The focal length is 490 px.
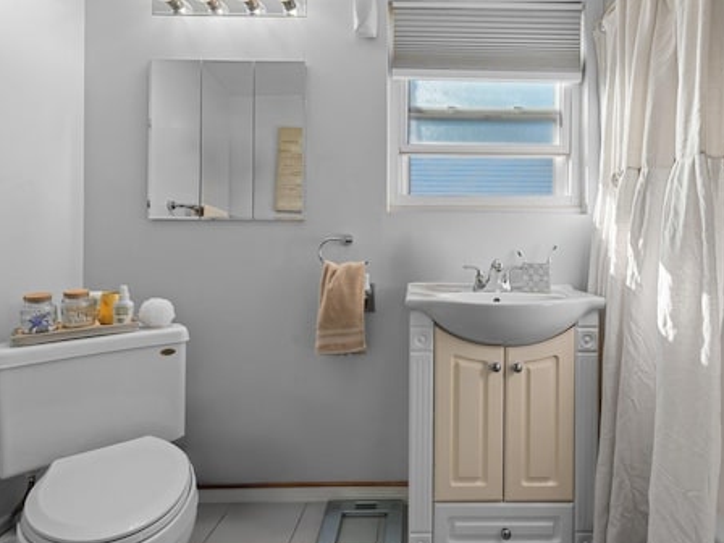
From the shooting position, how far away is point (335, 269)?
190 centimetres

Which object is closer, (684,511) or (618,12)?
(684,511)

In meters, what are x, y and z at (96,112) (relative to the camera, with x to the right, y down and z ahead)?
(-1.08, -0.66, 2.15)

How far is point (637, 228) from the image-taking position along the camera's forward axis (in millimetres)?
1377

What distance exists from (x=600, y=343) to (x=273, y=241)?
1.34 m

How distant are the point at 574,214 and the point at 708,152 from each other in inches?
35.2

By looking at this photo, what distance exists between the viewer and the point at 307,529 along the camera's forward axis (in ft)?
6.20

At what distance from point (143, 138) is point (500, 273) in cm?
157

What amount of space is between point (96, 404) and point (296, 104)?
1.30m

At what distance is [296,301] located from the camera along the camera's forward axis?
209 centimetres

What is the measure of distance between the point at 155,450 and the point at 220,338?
0.64 m

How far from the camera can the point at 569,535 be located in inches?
61.6

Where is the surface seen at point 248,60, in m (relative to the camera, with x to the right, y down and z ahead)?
(-0.46, -0.87, 2.06)

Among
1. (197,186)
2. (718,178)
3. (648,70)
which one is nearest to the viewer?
(718,178)

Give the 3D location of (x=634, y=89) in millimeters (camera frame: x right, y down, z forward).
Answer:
(862, -576, 1434)

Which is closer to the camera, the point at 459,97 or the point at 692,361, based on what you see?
the point at 692,361

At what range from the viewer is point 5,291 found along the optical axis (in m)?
1.81

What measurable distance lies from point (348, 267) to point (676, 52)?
50.0 inches

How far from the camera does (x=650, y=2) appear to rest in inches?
52.9

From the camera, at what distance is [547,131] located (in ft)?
6.77

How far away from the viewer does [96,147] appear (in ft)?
7.07

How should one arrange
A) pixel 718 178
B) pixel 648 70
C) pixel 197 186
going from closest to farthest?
pixel 718 178, pixel 648 70, pixel 197 186
